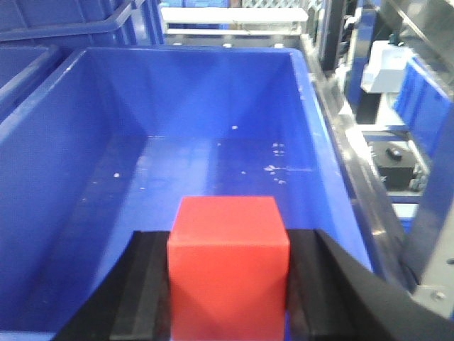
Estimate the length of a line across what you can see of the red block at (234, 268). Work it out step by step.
True span ≈ 3.3 cm
Edge pixels: (169, 268), (287, 268)
Span in the image = 287 - 169 = 118 px
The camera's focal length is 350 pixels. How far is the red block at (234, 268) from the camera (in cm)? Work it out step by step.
Depth = focal length × true span / span in the image = 350 × 3.3 / 118 = 9.8 cm
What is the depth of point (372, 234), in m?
0.47
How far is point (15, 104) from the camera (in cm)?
46.4
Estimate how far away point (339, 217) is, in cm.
28.3
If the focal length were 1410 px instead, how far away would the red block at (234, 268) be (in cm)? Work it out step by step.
Depth = focal length × true span / span in the image = 1410 × 3.3 / 118 = 39.4 cm
